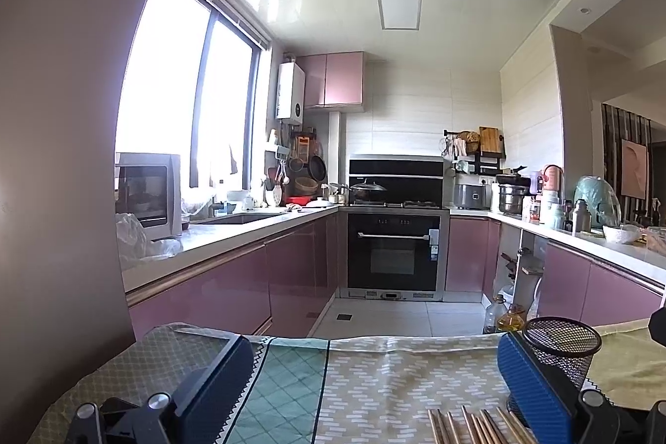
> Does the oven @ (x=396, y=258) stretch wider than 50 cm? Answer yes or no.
yes
